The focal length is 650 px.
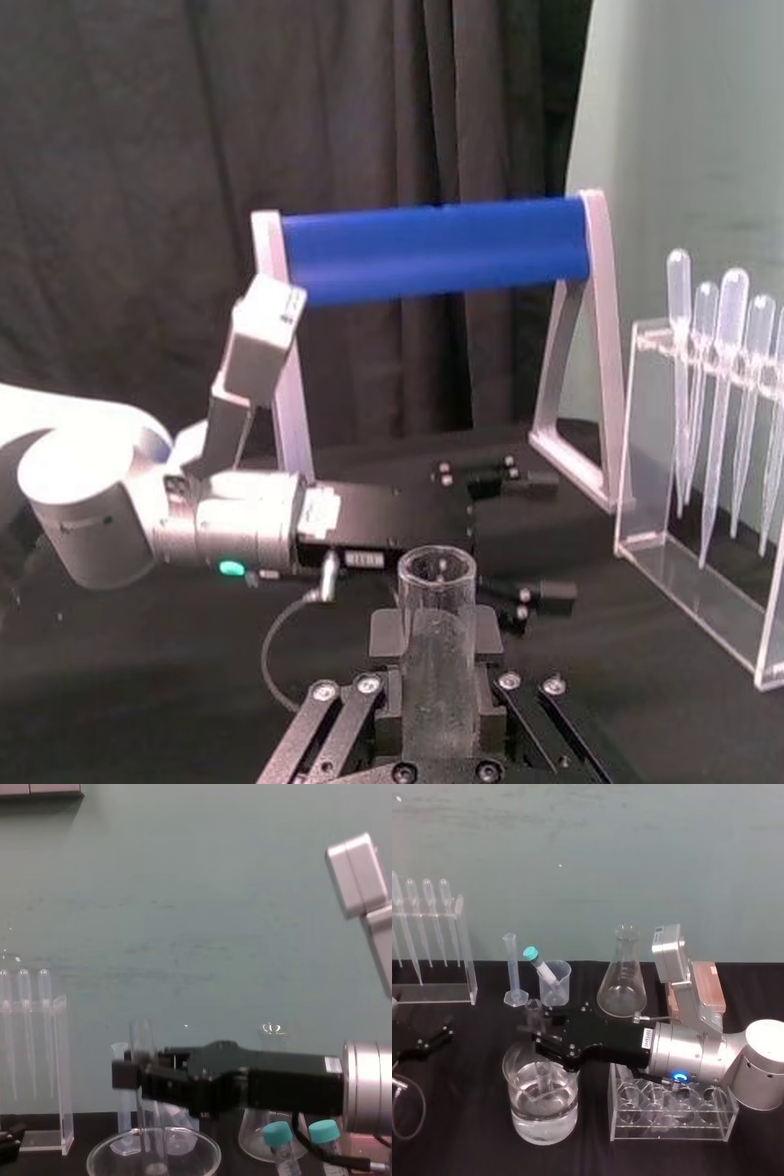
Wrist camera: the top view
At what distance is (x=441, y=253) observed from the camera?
52.1 centimetres

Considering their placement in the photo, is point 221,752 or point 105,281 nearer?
point 221,752

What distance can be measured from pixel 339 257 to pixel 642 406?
25.8 centimetres

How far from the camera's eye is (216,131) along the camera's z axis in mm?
1071

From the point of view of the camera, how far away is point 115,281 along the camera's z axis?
1114mm

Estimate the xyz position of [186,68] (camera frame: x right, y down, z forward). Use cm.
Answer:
(-32.8, -51.9, 103.0)

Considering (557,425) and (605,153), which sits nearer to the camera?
(557,425)

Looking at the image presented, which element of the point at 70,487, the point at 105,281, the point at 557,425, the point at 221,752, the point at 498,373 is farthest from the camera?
the point at 105,281

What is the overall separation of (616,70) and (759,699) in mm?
1065

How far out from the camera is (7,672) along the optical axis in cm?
43.3

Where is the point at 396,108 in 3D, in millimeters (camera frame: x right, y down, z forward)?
(6, -427, 972)

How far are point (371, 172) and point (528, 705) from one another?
0.996m

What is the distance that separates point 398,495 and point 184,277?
0.889 m

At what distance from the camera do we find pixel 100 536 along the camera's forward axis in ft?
1.080

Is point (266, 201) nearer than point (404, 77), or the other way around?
point (404, 77)

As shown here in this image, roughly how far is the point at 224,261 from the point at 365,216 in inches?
27.07

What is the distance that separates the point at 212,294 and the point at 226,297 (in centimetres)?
2.3

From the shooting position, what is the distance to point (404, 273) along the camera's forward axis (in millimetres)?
515

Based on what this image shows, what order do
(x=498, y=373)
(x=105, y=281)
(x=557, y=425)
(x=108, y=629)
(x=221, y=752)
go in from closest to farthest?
(x=221, y=752) → (x=108, y=629) → (x=557, y=425) → (x=498, y=373) → (x=105, y=281)

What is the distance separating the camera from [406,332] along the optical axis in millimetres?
1051

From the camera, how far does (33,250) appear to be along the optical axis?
3.537 ft

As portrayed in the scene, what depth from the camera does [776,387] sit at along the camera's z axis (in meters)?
0.356

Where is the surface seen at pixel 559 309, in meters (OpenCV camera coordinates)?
(0.160, -0.079, 0.617)
